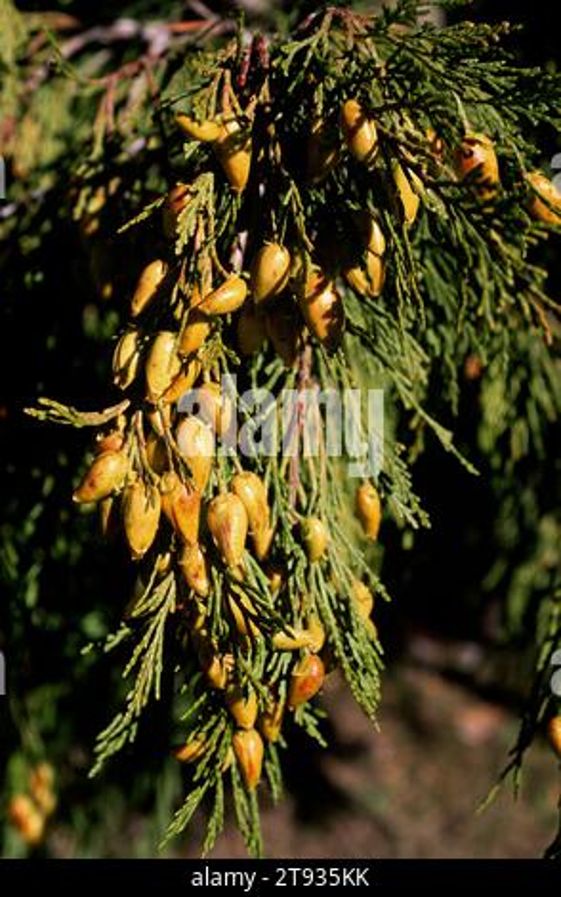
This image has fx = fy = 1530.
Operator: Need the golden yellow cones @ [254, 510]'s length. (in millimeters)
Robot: 25 millimeters.
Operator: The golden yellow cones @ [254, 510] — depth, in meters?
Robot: 0.434 meters.
